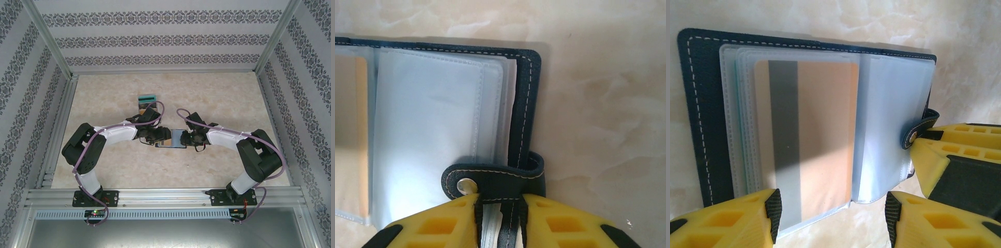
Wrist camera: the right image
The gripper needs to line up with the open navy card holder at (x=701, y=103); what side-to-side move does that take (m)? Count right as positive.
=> -0.053
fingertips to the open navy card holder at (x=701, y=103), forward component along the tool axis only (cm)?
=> 0.7
